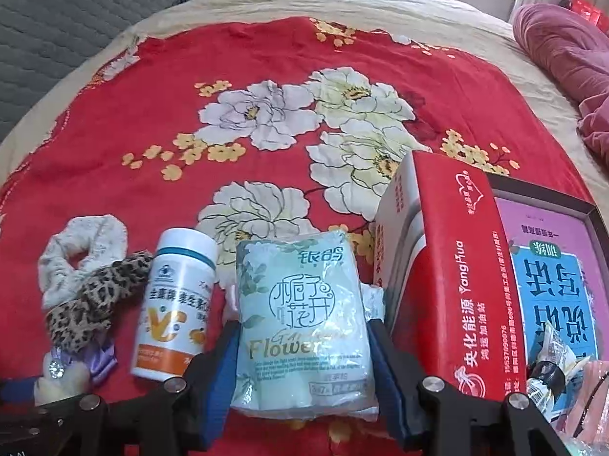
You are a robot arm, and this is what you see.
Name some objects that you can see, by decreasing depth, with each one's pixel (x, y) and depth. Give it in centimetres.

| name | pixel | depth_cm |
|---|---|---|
| white fluffy scrunchie | [104, 238] | 22.6 |
| white vitamin bottle | [172, 325] | 17.0 |
| leopard print scrunchie | [101, 322] | 16.9 |
| red tissue box | [443, 264] | 14.5 |

